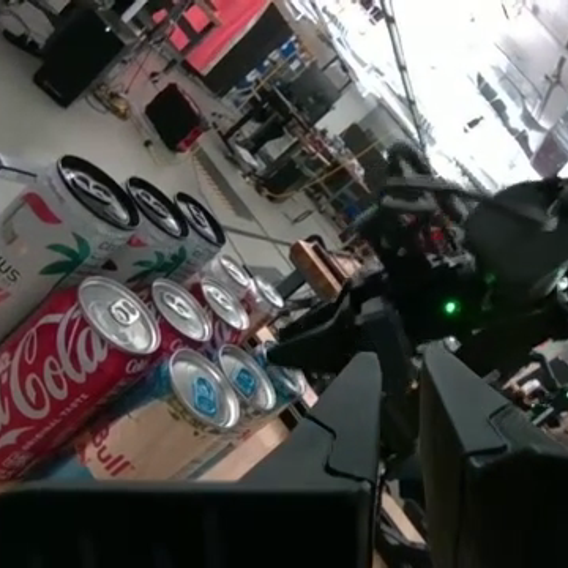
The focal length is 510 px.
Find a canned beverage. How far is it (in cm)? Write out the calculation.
Pixel: (74, 355)
Endpoints: (9, 339), (82, 425)
Size in the image = √((82 − 9)² + (425 − 339)²) = 113 px
Actual size ≈ 6.0 cm
Depth = focal length × actual size ÷ size in the image = 510 × 6.0 ÷ 113 = 27.1 cm
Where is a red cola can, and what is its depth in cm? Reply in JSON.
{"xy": [226, 310], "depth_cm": 40.9}
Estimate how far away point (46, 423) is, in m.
0.27
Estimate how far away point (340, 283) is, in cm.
189.2
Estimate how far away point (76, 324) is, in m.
0.27
